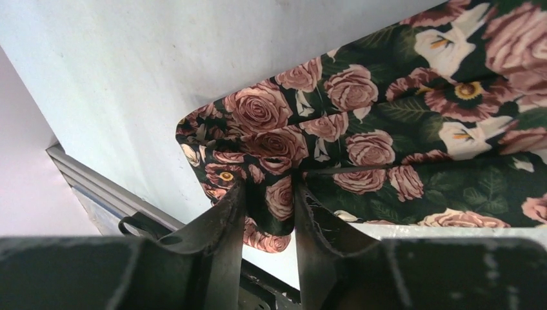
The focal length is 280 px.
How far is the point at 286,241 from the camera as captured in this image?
0.142 m

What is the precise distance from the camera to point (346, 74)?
3.88 inches

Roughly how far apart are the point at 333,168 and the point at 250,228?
52 mm

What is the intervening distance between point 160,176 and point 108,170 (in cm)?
11.0

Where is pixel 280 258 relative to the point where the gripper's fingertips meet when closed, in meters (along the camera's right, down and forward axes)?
(0.007, 0.059, 0.059)

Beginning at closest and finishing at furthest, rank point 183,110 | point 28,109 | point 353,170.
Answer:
point 353,170, point 183,110, point 28,109

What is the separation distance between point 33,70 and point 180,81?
22.5 cm

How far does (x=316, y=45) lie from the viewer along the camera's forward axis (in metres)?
0.105

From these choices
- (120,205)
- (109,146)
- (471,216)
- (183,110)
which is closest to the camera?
(471,216)

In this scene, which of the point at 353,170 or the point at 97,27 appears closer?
the point at 353,170

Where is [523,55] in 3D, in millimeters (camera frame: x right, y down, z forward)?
(64, -26, 71)

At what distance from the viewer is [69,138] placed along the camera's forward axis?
0.330 metres

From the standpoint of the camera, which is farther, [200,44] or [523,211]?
[200,44]

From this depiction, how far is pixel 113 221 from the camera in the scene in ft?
1.354

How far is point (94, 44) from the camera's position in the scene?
0.618 ft

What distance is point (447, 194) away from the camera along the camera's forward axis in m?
0.097

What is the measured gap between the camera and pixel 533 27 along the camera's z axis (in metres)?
0.068

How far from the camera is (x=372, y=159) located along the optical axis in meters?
0.112

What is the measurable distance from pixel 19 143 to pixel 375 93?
498 mm

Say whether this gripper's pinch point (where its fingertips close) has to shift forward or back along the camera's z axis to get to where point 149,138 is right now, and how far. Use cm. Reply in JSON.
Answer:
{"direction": "forward", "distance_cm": 6.9}

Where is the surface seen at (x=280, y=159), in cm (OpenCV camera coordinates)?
(0.2, 0.2, 12.8)

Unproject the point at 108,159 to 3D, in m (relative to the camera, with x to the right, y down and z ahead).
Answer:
(-0.179, 0.004, 0.295)

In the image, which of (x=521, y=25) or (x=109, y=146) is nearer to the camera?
(x=521, y=25)

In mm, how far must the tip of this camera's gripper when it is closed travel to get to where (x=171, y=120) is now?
88

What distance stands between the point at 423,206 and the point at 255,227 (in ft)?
0.252

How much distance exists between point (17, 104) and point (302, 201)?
0.460m

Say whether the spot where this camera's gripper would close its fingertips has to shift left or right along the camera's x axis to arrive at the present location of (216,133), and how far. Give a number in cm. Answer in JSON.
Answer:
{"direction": "left", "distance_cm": 3.0}
